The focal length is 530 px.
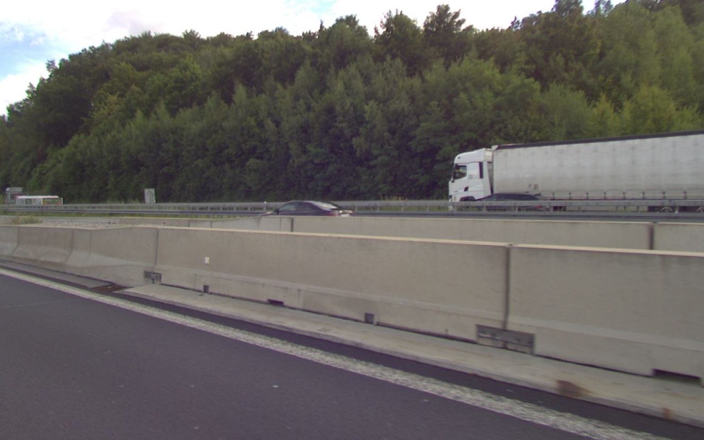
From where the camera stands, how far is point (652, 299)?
13.9 feet

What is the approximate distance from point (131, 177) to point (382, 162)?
1886 inches

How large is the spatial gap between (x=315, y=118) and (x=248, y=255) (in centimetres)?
4552

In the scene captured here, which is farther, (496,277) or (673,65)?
(673,65)

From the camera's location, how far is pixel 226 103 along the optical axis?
74337mm

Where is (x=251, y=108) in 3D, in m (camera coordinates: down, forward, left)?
(-12.77, 60.72, 11.85)

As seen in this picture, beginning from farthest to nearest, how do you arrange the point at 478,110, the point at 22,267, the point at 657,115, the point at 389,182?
the point at 389,182
the point at 478,110
the point at 657,115
the point at 22,267

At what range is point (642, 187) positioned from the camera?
25.3 m

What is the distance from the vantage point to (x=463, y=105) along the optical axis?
141ft

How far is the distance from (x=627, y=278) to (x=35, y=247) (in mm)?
12478

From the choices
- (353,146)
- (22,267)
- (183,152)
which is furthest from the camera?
(183,152)

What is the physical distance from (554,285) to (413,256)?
139cm

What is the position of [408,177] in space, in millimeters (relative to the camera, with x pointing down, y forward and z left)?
(-3546, 45338, -4739)

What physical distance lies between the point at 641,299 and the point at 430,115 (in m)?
44.5

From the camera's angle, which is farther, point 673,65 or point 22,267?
point 673,65

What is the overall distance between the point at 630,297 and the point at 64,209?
191 ft

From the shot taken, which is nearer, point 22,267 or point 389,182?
point 22,267

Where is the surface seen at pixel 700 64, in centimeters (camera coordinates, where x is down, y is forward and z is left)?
(-1656, 6023, -3776)

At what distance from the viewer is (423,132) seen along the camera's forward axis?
1708 inches

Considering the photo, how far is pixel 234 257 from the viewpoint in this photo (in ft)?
24.1

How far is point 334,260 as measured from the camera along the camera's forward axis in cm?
618

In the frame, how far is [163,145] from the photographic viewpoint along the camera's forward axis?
226 ft

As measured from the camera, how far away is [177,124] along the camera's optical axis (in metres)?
71.0
